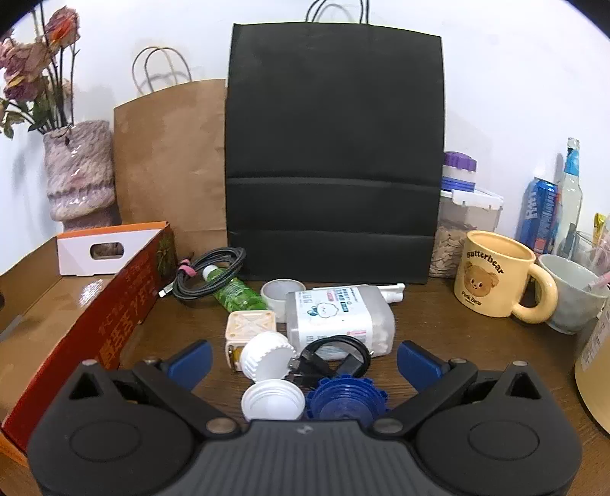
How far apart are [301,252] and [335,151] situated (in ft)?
0.42

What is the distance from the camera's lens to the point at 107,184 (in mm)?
368

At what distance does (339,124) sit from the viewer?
0.942ft

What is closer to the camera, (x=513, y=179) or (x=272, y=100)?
(x=272, y=100)

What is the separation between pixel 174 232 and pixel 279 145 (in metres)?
0.20

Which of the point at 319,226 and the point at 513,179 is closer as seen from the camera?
the point at 319,226

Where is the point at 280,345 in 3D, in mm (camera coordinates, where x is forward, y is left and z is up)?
(196, 18, -49)

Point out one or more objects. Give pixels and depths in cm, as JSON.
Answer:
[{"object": "green bottle", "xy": [235, 292], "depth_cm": 27.4}, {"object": "blue cap", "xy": [345, 401], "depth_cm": 17.3}, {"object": "black paper bag", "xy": [336, 168], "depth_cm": 30.8}, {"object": "cream cube", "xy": [250, 324], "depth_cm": 22.5}, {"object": "brown paper bag", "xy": [172, 160], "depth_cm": 34.8}, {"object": "yellow bear mug", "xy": [496, 275], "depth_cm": 26.9}]

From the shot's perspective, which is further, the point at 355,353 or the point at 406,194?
the point at 406,194

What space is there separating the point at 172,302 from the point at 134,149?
25.6 cm

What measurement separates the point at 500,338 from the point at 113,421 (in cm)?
32.9

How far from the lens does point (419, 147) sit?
29.2 cm

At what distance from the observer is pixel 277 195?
32.0 centimetres

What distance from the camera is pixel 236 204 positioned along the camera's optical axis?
325mm

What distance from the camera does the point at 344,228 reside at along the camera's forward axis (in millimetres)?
334

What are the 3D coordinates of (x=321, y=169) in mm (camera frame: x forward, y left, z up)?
(309, -18, 121)

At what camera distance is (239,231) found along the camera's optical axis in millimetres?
338

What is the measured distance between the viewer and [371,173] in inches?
12.16
